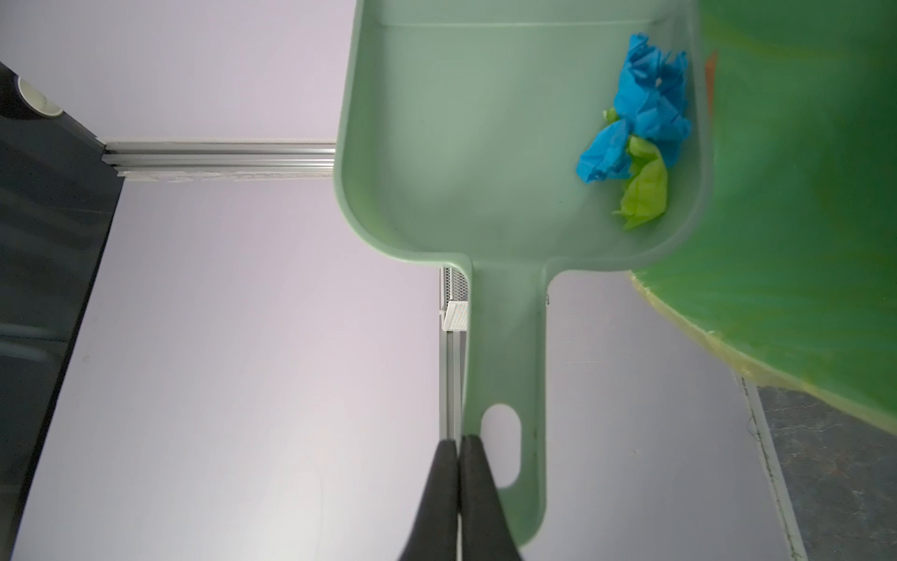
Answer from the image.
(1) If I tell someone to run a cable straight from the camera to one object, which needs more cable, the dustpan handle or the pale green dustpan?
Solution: The pale green dustpan
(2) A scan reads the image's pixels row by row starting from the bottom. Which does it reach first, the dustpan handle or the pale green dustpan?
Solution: The dustpan handle
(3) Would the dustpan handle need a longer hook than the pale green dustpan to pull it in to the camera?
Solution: No
